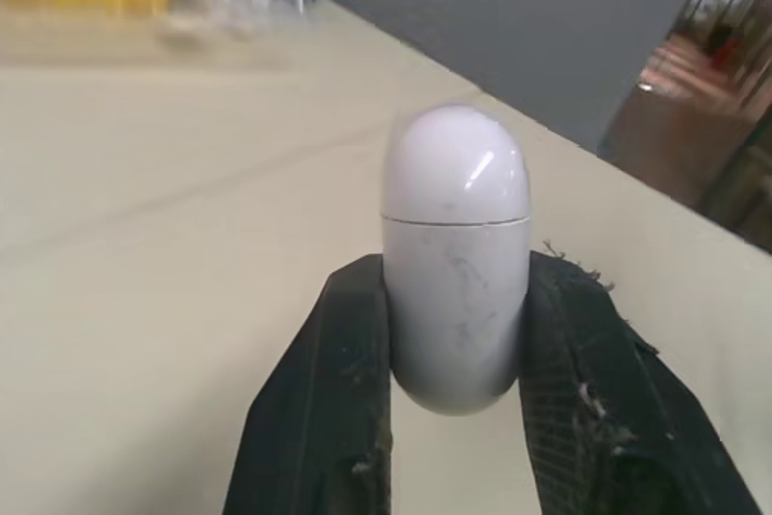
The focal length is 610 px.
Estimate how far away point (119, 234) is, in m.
0.247
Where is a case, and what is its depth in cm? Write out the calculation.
Position in the image: (452, 254)
Edges: (455, 105), (455, 414)
Span in the image = 414 - 105 = 309 px
Real span ≈ 4.1 cm
Depth = focal length * real span / span in the image = 610 * 4.1 / 309 = 8.1 cm
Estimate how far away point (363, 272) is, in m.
0.084
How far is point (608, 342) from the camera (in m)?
0.068
